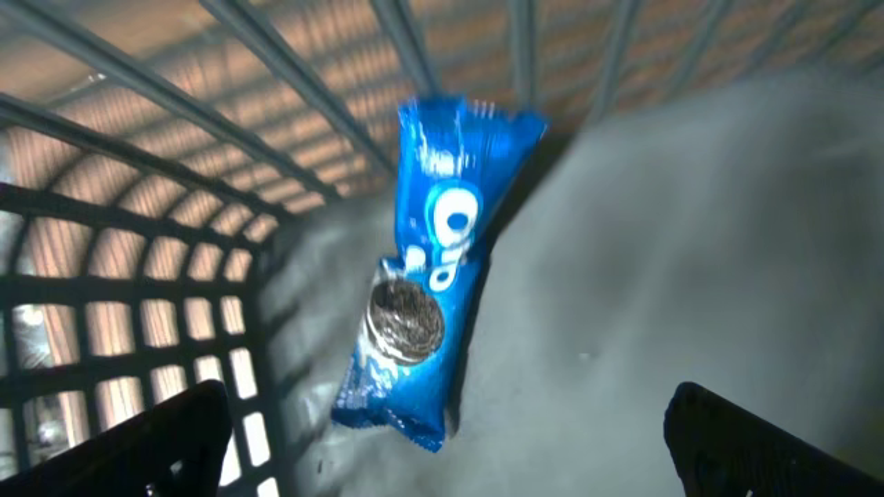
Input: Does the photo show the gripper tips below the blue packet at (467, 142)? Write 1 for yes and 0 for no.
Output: 1
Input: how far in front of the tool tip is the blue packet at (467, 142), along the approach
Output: 0.10 m
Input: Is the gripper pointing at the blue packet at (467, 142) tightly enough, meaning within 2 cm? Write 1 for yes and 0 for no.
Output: 0
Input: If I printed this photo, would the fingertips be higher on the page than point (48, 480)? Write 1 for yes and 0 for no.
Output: 1
